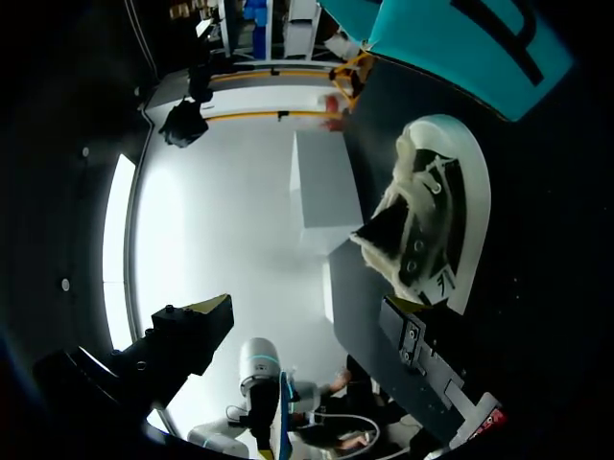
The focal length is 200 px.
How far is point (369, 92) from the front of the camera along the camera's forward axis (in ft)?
1.148

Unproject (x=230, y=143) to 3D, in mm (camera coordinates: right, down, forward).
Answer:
(-810, -890, 1885)

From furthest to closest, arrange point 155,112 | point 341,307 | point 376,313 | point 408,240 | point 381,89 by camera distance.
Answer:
point 155,112
point 341,307
point 376,313
point 381,89
point 408,240

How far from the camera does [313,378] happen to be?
1443mm

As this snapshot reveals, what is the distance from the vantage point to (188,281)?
152.7cm

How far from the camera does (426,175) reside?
15.2 cm

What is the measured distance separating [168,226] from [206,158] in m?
0.787

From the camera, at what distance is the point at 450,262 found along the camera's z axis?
0.152 m

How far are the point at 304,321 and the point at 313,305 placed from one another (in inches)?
6.22

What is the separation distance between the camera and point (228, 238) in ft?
5.437

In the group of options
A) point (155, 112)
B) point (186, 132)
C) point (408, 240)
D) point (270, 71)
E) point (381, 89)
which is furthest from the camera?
point (155, 112)

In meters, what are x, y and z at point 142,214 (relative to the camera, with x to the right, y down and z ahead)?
(-1.730, -0.147, 1.597)

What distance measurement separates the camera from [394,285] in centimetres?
15.6

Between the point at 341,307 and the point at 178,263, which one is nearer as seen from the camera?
the point at 341,307

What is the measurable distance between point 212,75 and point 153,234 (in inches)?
66.10

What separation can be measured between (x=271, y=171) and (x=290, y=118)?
73.0cm

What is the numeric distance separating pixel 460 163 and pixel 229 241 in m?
1.727

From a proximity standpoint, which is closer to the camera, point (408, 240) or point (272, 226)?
point (408, 240)

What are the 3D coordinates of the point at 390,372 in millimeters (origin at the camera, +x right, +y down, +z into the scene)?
(169, 295, 312)

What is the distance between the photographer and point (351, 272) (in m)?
0.562

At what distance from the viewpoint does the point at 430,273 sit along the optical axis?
0.155m

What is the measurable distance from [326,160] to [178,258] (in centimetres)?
167.3
